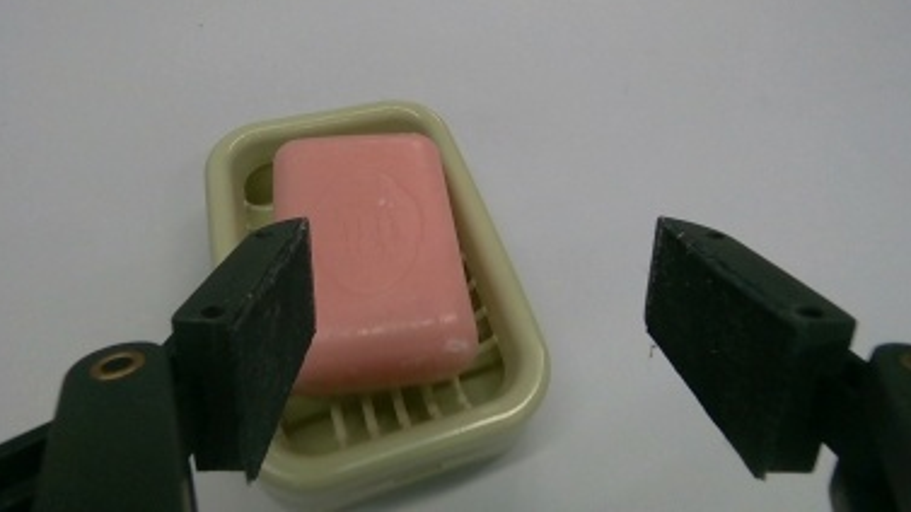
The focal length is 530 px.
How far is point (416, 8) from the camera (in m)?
0.28
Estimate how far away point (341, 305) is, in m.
0.14
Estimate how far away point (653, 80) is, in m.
0.26
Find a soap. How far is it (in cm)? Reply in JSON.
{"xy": [358, 182], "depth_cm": 16.0}
